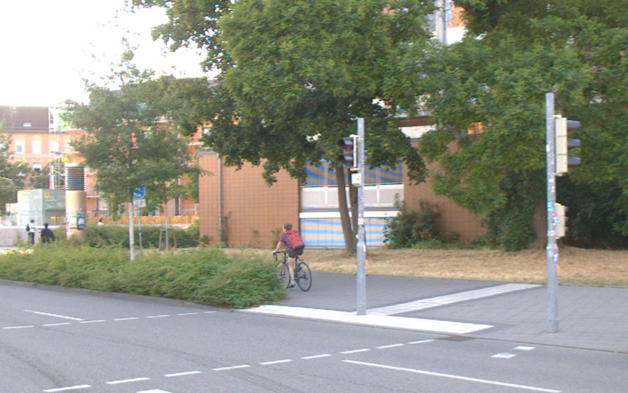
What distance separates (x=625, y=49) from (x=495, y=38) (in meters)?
3.31

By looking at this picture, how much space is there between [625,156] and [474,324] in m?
9.72

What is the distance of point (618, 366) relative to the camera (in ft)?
32.3

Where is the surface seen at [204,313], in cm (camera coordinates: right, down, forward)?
(-214, 219, 1676)

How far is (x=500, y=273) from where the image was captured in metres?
21.1

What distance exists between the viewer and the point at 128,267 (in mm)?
22626

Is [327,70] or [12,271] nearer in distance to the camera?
[327,70]

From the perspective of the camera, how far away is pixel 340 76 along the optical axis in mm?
21375

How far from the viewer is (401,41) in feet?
71.8

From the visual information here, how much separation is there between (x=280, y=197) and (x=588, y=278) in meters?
25.2

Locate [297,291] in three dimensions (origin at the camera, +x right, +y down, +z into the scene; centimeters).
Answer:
(-40, 214, 2035)

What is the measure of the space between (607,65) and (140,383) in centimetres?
1640

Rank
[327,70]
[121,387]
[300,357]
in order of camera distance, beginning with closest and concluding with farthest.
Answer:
[121,387], [300,357], [327,70]

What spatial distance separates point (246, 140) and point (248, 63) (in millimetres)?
6286

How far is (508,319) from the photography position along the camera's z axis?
47.1 ft

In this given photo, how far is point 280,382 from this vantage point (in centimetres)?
906

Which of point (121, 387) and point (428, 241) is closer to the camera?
point (121, 387)

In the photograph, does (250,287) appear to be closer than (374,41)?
Yes

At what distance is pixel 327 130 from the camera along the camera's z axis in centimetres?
2371

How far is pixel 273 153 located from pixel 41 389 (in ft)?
67.3

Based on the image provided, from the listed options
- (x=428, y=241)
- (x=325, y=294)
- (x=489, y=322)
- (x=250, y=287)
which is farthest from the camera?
(x=428, y=241)

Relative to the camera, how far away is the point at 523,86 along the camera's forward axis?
68.2ft

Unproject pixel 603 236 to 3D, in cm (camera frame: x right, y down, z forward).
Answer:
(1068, 139, 3146)
